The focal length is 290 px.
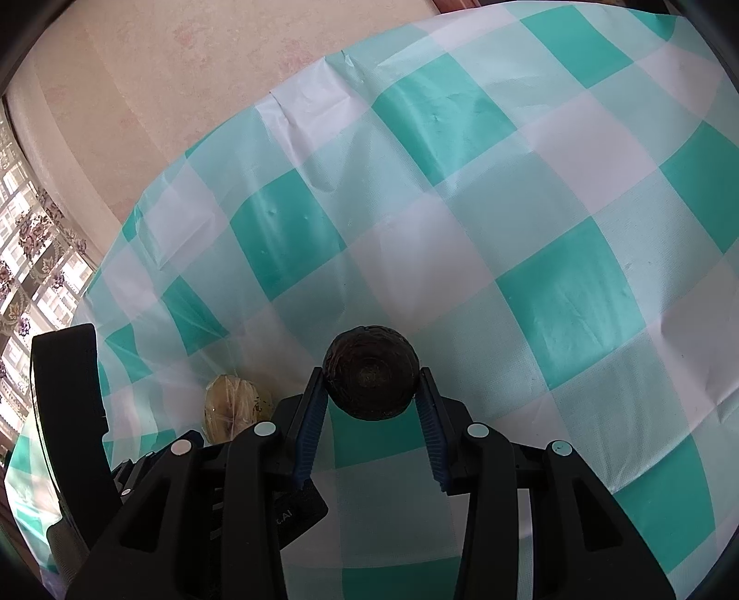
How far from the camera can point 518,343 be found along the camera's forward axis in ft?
0.37

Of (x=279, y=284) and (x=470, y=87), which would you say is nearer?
(x=470, y=87)

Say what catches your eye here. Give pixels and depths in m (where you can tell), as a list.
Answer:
- wrapped half fruit (229, 406): 0.161 m
- pinkish wall (208, 60)
- dark round fruit (370, 378): 0.108 m

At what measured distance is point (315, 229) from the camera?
153 millimetres

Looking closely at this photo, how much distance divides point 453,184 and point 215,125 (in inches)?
26.65

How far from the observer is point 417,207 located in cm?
13.7

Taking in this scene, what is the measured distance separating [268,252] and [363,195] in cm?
6.4

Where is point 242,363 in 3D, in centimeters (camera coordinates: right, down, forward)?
(-9.4, 4.1, 18.8)

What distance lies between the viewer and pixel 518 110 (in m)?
0.10

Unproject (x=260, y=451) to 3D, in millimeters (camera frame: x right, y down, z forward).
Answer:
(-29, 38, 64)

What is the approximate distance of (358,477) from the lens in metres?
0.13

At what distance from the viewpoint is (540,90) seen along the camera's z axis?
97 mm

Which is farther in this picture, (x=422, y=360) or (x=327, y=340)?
(x=327, y=340)

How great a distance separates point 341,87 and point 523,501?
219mm

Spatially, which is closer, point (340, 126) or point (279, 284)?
point (340, 126)

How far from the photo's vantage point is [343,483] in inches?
4.97

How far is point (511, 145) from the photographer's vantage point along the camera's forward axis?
0.11 meters

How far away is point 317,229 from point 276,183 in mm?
37
